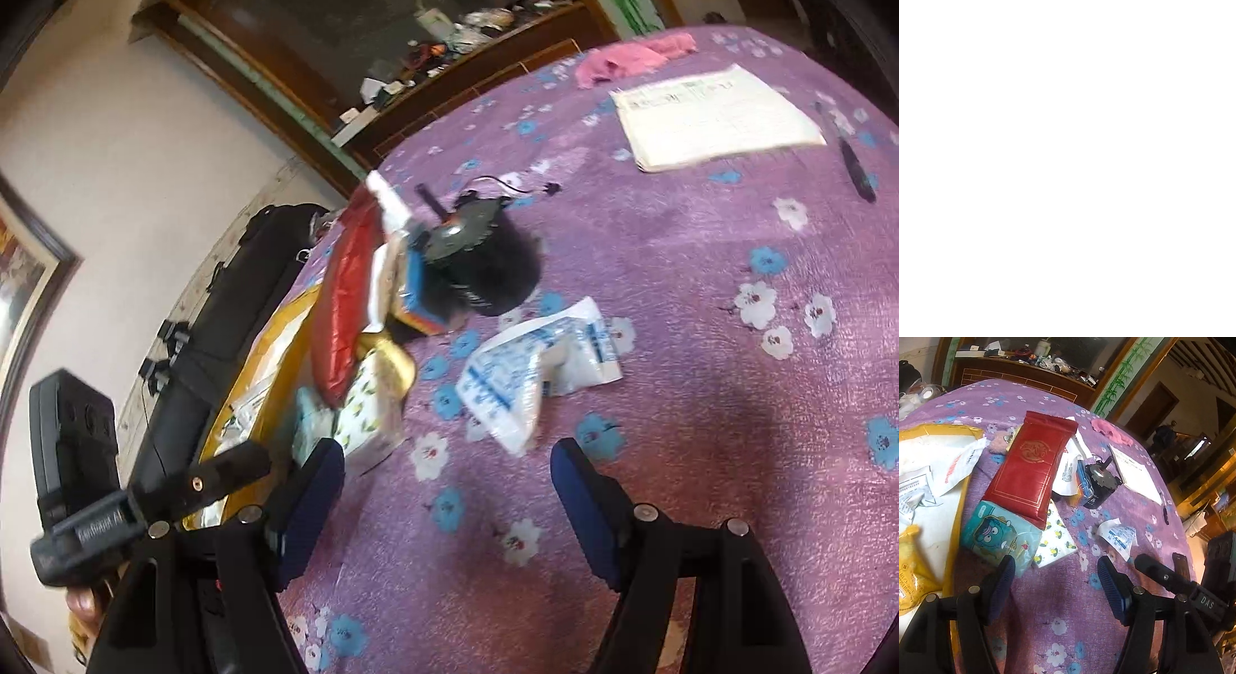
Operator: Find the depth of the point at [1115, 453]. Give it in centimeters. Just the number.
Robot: 47.0
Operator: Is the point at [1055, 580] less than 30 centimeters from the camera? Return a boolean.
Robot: True
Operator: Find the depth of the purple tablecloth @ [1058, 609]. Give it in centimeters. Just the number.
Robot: 15.0
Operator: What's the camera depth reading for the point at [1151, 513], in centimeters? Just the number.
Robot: 37.2
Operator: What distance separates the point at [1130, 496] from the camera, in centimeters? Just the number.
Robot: 35.8
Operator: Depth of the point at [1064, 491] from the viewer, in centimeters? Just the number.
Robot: 21.1
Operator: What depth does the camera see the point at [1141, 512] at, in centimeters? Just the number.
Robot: 34.7
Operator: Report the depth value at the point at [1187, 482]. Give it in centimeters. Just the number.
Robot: 176.9
